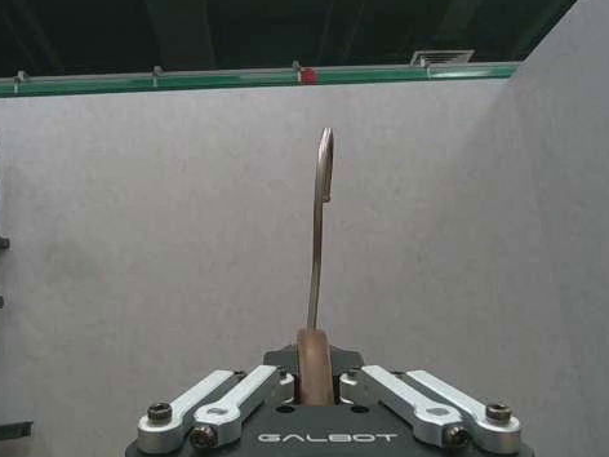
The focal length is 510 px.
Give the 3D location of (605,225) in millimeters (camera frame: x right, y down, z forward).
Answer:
(880, -9, 1503)

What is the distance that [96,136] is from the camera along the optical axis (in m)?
1.70

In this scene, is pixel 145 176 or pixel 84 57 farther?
pixel 84 57

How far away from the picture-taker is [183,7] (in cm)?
347.5

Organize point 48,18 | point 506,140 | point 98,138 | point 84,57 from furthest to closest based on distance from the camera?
point 84,57 → point 48,18 → point 506,140 → point 98,138

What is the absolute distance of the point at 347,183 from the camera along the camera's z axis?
175.9cm

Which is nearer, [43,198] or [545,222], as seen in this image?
[43,198]

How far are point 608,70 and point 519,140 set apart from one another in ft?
1.47

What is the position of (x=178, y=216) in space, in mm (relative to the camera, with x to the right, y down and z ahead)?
(-416, -40, 1654)

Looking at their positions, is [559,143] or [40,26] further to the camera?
[40,26]

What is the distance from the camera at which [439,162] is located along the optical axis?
182.7 centimetres

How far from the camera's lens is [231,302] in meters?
1.59

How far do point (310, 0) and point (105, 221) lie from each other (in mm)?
3388

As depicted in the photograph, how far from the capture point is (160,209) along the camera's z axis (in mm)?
1653

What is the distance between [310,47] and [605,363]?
4.12 meters

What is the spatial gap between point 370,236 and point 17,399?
1.20 meters

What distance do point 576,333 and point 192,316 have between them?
1236 millimetres

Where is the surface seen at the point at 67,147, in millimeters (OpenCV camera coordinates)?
(-800, -272, 1679)

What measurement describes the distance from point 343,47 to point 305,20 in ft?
1.83

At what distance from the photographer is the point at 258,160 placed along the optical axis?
5.727ft

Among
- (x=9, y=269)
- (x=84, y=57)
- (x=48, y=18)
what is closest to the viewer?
(x=9, y=269)

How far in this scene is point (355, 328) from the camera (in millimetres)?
1617

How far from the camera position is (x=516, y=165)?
73.21 inches
